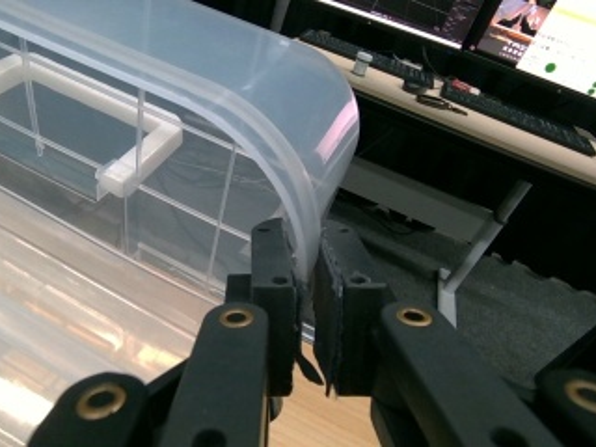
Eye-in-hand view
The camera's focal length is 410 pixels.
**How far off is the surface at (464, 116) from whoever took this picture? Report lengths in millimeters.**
~1094 mm

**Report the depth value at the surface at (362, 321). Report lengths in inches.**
~3.2 in

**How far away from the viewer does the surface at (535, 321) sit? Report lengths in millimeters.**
~1776 mm

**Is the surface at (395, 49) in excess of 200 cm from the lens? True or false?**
false

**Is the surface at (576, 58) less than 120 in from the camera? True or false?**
true

